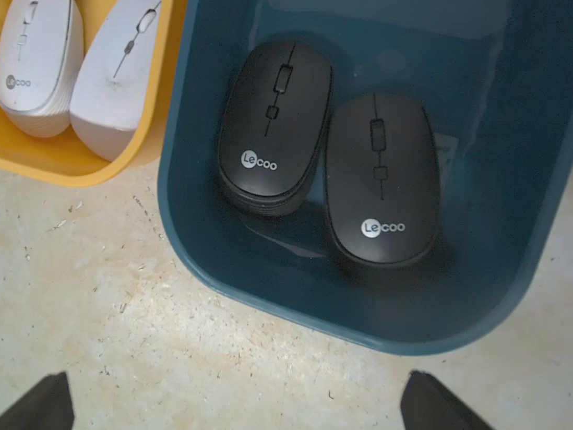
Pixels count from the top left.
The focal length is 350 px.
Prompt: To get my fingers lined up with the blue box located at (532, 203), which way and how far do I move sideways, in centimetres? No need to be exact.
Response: right: 13 centimetres

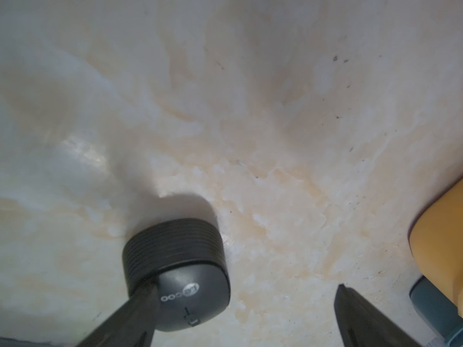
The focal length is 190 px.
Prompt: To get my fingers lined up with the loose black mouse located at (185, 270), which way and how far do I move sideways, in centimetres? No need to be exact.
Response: left: 3 centimetres

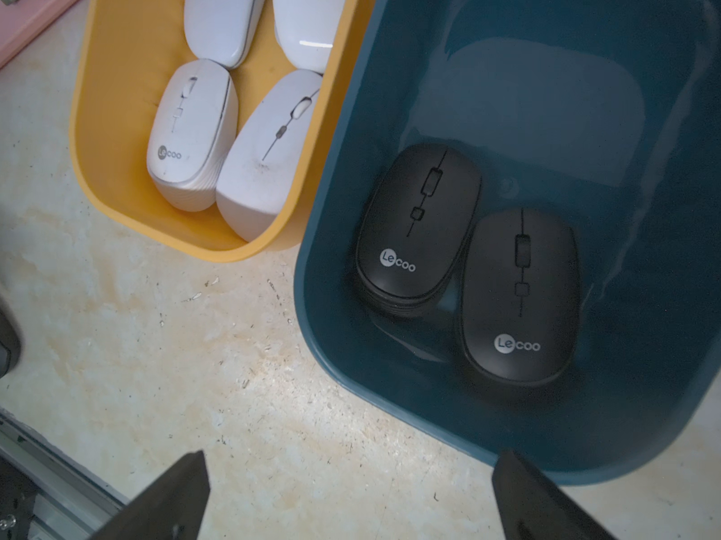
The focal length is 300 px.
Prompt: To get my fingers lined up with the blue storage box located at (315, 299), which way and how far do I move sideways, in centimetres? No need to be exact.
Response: left: 2 centimetres

